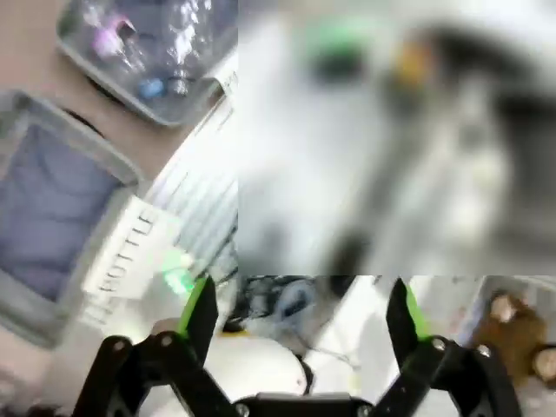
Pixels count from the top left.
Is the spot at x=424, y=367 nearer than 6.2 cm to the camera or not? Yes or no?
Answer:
no
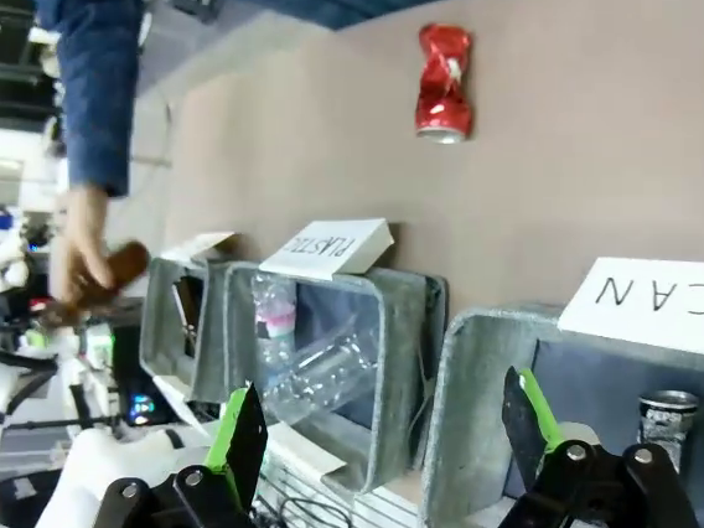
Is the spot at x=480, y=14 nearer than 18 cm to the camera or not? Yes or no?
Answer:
no
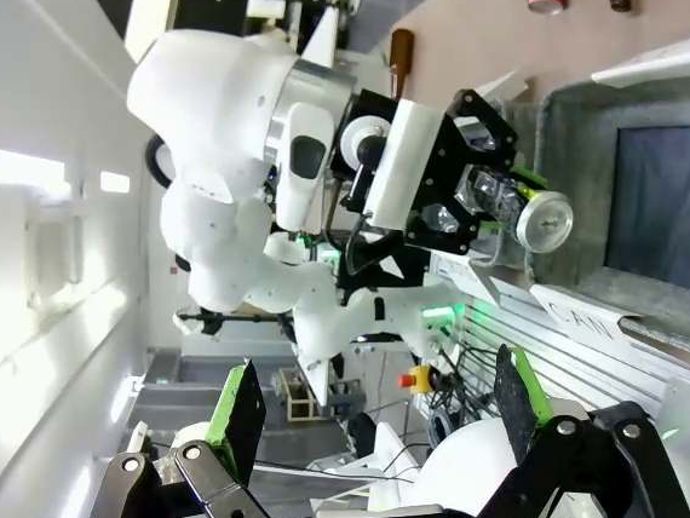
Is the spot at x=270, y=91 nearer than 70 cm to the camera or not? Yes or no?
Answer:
yes
